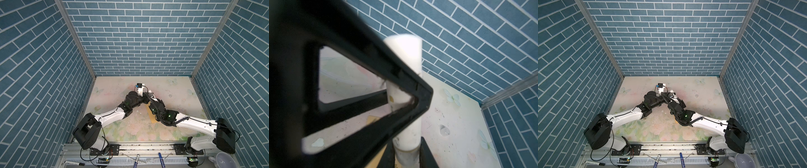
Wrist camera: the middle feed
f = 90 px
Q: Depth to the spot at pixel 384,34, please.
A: Roughly 51.3 cm.
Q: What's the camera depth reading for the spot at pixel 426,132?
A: Estimated at 33.9 cm.
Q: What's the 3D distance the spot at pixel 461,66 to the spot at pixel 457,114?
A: Roughly 24.1 cm.
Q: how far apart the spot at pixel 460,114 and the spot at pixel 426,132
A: I get 23.7 cm.
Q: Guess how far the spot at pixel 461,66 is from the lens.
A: Depth: 51.5 cm.
